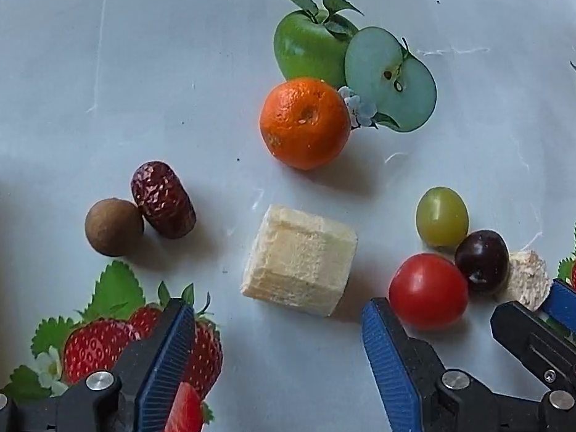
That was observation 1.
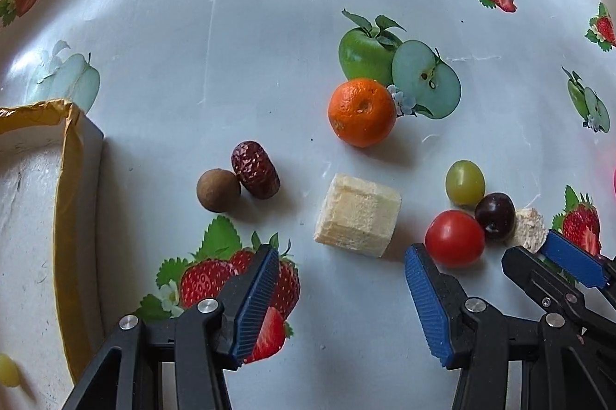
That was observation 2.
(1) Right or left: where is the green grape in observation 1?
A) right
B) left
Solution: A
